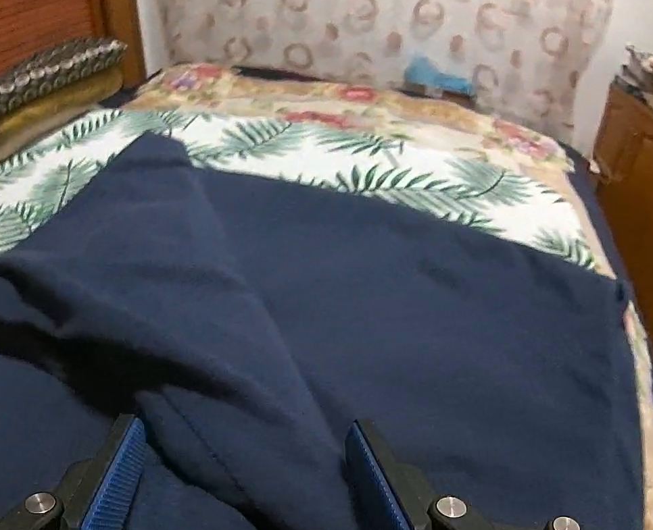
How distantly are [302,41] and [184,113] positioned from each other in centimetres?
176.4

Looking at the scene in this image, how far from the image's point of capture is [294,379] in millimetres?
131

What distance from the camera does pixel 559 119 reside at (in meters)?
1.74

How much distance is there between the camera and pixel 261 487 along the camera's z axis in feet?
0.32

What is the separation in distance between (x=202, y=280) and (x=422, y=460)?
4.36 inches

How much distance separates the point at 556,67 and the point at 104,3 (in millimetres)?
1892

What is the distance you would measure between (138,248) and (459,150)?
41.60 inches

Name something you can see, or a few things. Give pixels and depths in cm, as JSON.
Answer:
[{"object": "navy blue garment", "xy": [391, 300], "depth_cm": 20.8}]

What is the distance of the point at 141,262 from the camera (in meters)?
0.16

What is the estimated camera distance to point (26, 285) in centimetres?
15.1

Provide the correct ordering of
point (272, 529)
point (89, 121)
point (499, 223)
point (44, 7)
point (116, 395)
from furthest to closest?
point (44, 7) → point (89, 121) → point (499, 223) → point (116, 395) → point (272, 529)

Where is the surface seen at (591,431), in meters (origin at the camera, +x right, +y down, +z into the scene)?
(0.124, 0.067, 0.149)

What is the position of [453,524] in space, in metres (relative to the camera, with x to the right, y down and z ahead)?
(0.027, 0.049, 0.067)

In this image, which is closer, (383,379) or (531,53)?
(383,379)

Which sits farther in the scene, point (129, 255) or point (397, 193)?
point (397, 193)

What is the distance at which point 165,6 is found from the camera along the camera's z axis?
1847 mm

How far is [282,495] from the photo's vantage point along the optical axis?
0.10 meters

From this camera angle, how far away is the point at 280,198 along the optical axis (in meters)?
0.27
